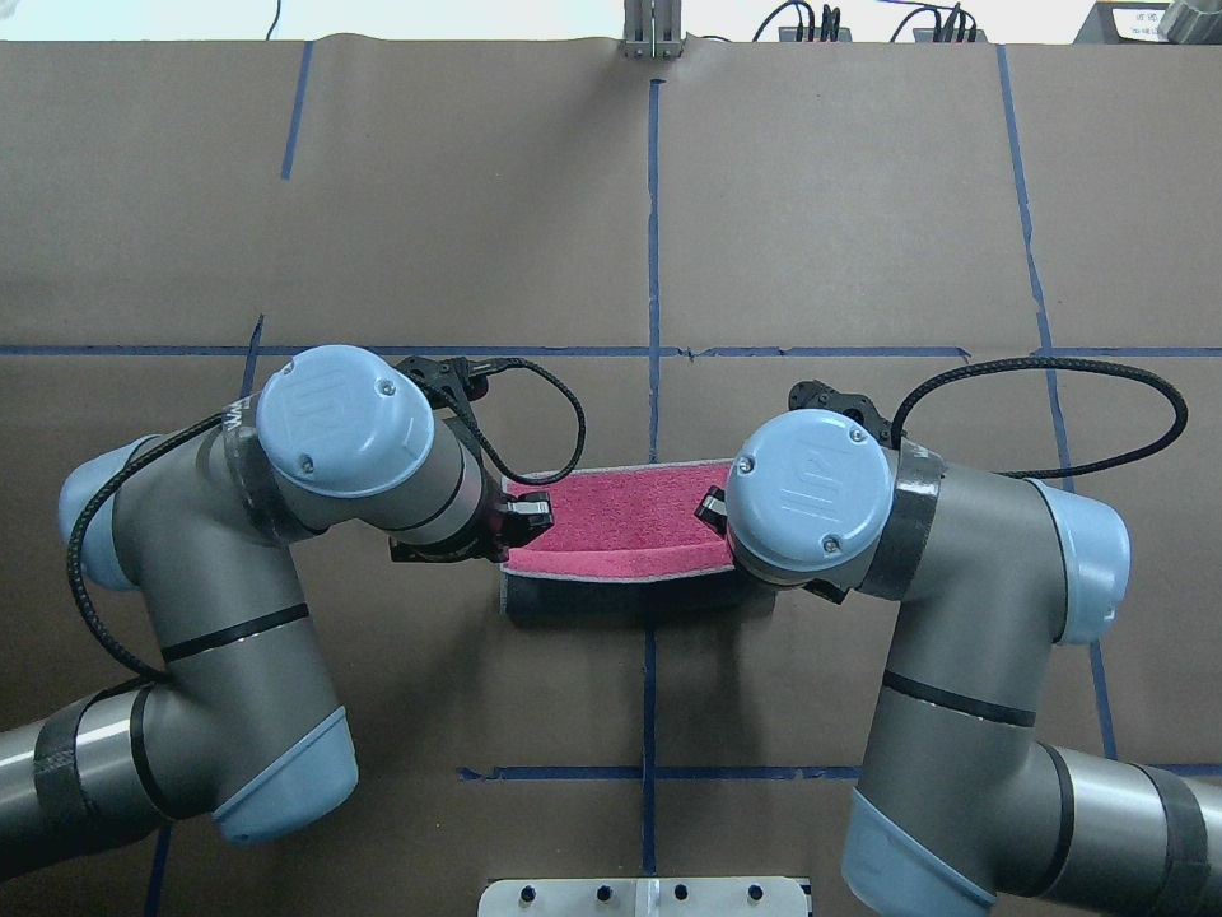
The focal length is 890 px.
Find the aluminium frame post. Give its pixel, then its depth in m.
(652, 28), 0.989 m
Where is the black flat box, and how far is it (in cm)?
(1106, 23), 110.9 cm
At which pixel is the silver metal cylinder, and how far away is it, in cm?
(1185, 22), 107.9 cm
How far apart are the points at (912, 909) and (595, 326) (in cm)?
62.8
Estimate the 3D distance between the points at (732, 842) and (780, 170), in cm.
68.1
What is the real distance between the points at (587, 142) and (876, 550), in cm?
70.6
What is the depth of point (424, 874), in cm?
72.7
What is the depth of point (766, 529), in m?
0.42
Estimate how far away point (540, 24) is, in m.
1.19
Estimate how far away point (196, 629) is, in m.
0.45
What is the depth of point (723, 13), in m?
1.19
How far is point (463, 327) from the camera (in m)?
0.90
